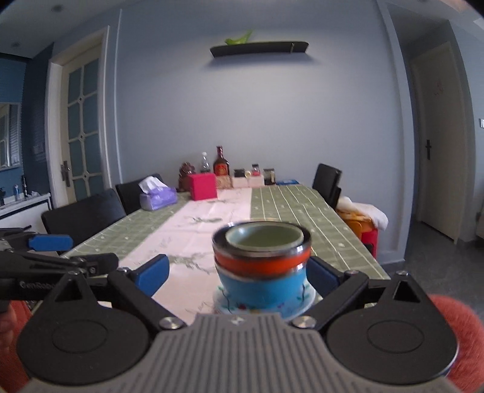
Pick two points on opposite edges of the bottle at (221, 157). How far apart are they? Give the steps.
Physical size ≈ 18.3 cm
Edges: (221, 146), (221, 175)
Size in the image = 175 - 146 = 29 px
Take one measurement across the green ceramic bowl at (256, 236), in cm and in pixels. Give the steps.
Physical size ≈ 9.9 cm
Edges: (225, 236), (303, 236)
Size in the image = 303 - 225 = 78 px
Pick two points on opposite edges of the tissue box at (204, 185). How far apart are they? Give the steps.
Physical size ≈ 12.7 cm
Edges: (190, 187), (215, 185)
Size in the image = √((215 - 190)² + (187 - 185)²) = 25 px
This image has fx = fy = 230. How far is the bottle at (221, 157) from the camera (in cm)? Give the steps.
Depth = focal length · physical size / size in the image = 230 · 18.3 / 29 = 145.1 cm
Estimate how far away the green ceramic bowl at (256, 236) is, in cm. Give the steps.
Depth = focal length · physical size / size in the image = 230 · 9.9 / 78 = 29.2 cm
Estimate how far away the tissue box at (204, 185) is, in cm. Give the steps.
Depth = focal length · physical size / size in the image = 230 · 12.7 / 25 = 116.8 cm
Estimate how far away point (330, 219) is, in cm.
67.0
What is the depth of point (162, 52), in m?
1.278
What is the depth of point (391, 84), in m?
1.177
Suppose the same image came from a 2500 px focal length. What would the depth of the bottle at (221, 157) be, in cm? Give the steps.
Depth = focal length · physical size / size in the image = 2500 · 18.3 / 29 = 1577.6 cm
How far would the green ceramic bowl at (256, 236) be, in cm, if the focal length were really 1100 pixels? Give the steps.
Depth = focal length · physical size / size in the image = 1100 · 9.9 / 78 = 139.6 cm
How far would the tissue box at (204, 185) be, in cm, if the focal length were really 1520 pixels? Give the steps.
Depth = focal length · physical size / size in the image = 1520 · 12.7 / 25 = 772.2 cm
